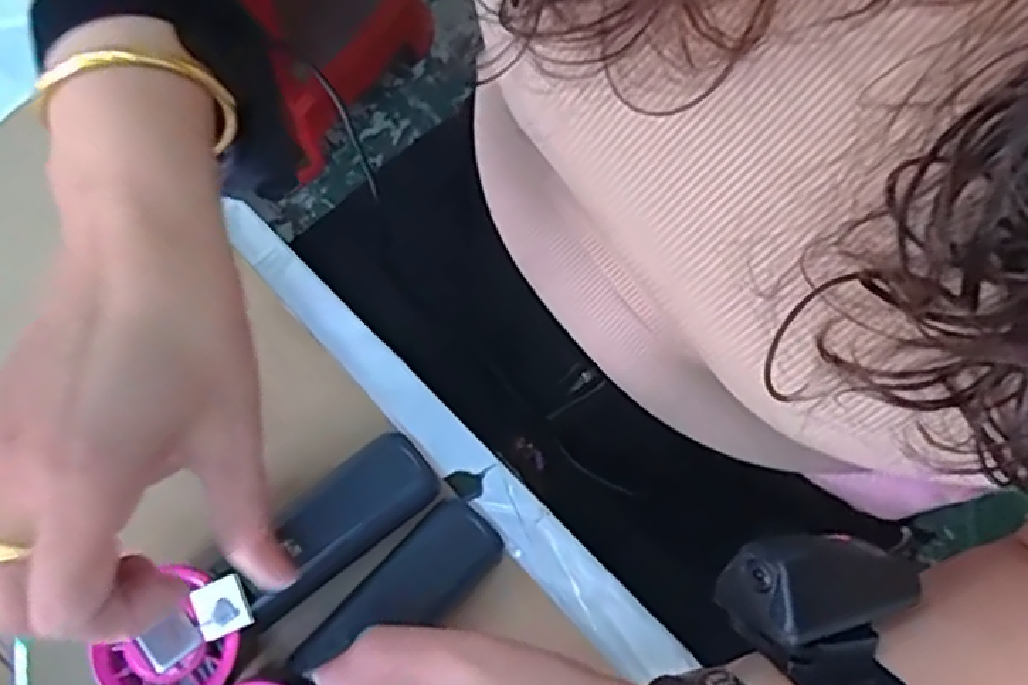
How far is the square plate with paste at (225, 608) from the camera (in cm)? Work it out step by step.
Endpoints: (211, 581), (232, 634)
True span: about 2.2 cm
Span in pixels = sqrt((232 - 211)^2 + (634 - 581)^2) = 57 px
Focal length: about 800 px
Distance = focal length * true span / span in pixels = 800 * 2.2 / 57 = 30.9 cm
